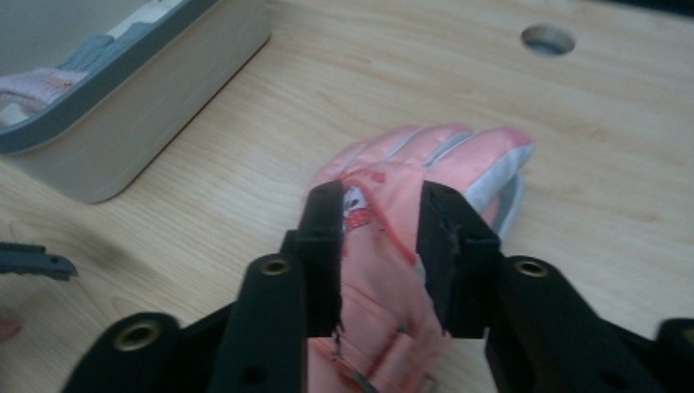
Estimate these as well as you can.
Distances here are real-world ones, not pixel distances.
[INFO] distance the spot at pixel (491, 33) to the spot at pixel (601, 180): 19 cm
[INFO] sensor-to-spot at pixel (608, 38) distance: 34 cm
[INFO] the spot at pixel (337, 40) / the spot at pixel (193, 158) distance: 19 cm
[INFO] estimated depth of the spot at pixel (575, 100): 30 cm
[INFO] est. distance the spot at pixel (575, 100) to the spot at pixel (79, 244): 41 cm
